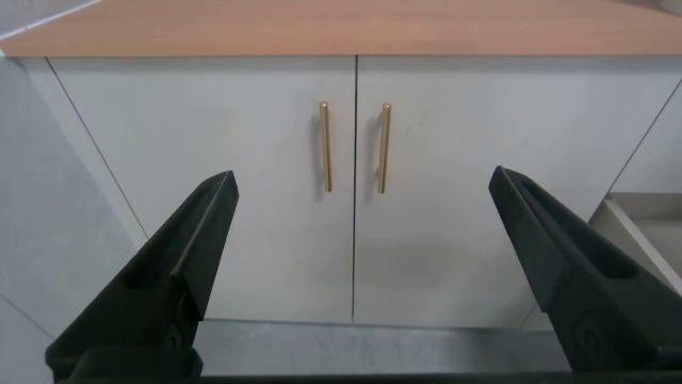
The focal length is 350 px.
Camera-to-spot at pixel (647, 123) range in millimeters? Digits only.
474
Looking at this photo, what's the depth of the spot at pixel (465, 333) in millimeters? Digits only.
945
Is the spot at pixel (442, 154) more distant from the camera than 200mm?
Yes
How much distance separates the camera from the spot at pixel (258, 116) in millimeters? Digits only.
485
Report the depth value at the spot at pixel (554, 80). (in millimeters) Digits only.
434
